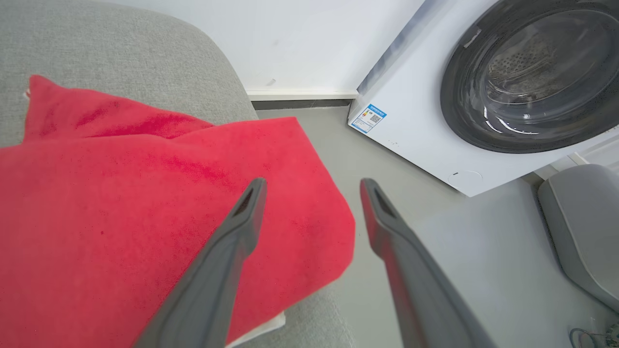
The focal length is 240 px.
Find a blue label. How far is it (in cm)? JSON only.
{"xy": [367, 119], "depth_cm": 81.1}
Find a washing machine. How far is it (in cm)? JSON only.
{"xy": [522, 72], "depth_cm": 55.5}
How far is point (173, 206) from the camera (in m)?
0.12
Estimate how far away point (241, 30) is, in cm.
48.2
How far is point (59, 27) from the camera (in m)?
0.19
